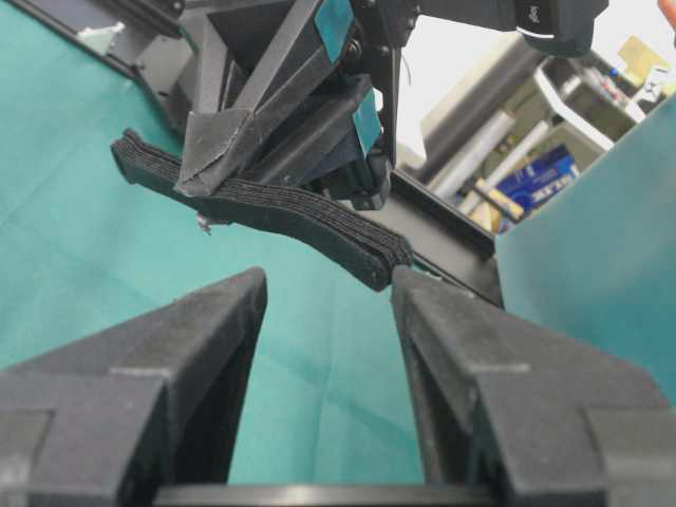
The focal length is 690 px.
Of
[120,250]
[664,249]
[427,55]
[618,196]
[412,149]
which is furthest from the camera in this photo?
[427,55]

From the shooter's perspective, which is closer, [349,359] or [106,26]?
[349,359]

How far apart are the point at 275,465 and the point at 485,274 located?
1.575 feet

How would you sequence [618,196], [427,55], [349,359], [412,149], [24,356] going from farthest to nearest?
[427,55] > [412,149] > [618,196] > [349,359] > [24,356]

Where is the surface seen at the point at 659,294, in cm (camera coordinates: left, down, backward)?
(-28.2, 2.7, -59.2)

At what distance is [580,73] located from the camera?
7.776 feet

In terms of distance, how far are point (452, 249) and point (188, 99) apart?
14.22 inches

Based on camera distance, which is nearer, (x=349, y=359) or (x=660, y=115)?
(x=349, y=359)

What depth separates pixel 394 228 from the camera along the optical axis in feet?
2.514

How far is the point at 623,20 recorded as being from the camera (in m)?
2.899

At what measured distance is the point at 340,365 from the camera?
0.532m

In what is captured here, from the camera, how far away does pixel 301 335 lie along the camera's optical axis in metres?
0.529

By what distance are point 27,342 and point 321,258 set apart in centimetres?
30.2

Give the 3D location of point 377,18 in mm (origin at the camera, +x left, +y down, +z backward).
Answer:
(-17, -96, -269)

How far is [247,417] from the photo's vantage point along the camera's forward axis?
435 mm

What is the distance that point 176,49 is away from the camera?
0.703m

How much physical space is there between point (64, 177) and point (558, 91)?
7.257ft

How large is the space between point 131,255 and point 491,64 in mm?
2470

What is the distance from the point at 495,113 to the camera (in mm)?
2845

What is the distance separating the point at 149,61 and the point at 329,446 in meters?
0.407

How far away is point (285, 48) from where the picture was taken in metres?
0.231

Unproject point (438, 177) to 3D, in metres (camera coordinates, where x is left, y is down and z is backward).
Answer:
(-0.467, -0.379, -3.052)

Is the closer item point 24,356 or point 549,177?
point 24,356
